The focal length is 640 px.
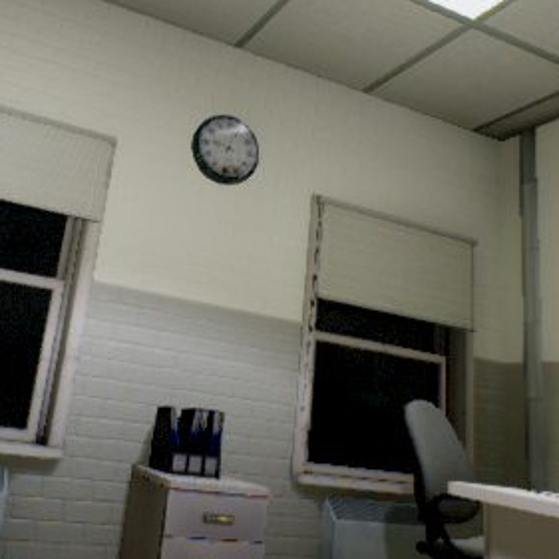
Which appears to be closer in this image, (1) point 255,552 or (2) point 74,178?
(1) point 255,552

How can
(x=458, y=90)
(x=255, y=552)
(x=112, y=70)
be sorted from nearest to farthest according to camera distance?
(x=255, y=552), (x=112, y=70), (x=458, y=90)

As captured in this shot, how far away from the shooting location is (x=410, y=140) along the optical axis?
471 cm

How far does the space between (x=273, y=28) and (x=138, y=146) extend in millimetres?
1112

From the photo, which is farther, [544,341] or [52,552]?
[544,341]

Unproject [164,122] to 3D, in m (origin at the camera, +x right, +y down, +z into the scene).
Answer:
(-0.71, -0.96, 3.71)

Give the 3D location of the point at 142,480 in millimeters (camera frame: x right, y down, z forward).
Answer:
(-697, 972, 3166)

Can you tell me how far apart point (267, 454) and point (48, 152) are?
2100 mm

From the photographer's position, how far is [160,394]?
3.48 metres

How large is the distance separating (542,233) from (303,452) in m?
2.29

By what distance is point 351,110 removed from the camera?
4.46 meters

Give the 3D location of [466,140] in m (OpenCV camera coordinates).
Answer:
(1.37, -1.08, 4.99)

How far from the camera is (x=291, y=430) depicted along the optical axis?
3.87 m

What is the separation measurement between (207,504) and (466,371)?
2310 millimetres

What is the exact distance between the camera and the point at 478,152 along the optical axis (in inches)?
198

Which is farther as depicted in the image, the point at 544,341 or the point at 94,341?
the point at 544,341

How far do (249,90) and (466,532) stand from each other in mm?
3134

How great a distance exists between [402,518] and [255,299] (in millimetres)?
1556

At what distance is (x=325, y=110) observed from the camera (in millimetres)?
4348

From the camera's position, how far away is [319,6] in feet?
11.8

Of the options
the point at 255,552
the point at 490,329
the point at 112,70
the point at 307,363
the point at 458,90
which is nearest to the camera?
the point at 255,552

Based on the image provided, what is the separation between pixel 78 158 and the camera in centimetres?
335

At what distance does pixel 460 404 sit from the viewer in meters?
4.58
